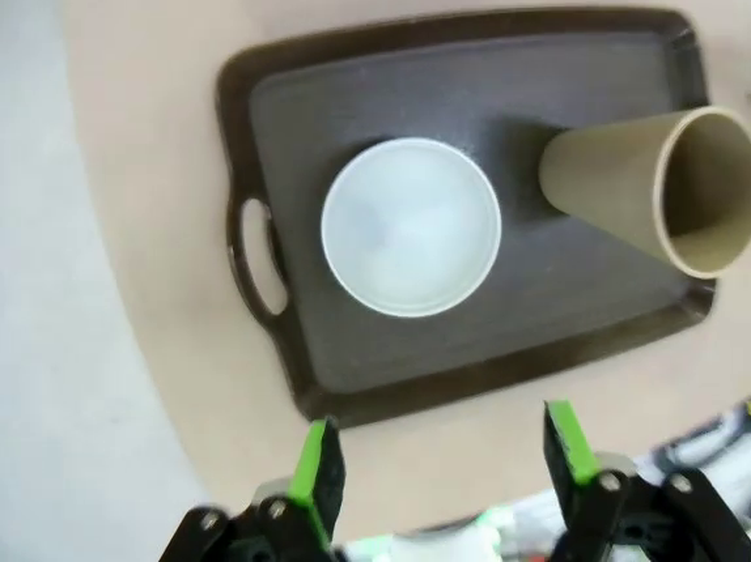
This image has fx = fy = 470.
Which side of the image centre is crowded by the tan tumbler, left or right? Return JSON.
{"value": "right"}
Which thirds line would the tan tumbler have to cross the centre of the frame to reach: left or right? Return JSON.
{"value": "left"}
